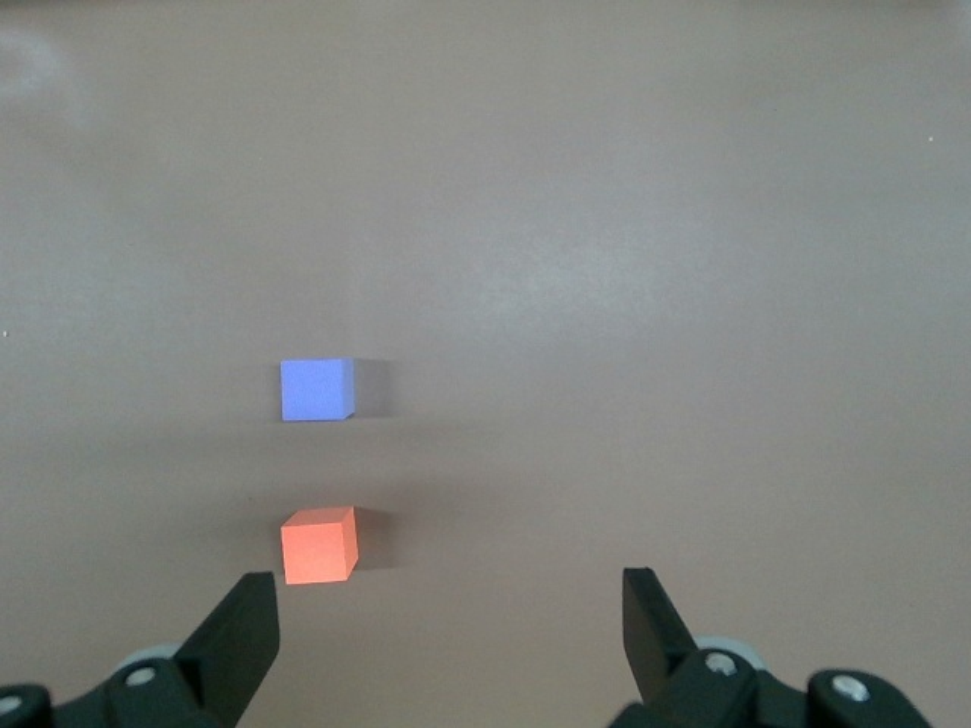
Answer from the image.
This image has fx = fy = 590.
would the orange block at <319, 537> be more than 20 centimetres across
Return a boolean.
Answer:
False
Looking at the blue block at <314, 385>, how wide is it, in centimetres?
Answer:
7.1 centimetres
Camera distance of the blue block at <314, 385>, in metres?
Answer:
0.578 metres
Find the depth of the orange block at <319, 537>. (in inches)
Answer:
23.2 inches
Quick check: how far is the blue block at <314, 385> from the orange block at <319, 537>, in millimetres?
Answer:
154 millimetres
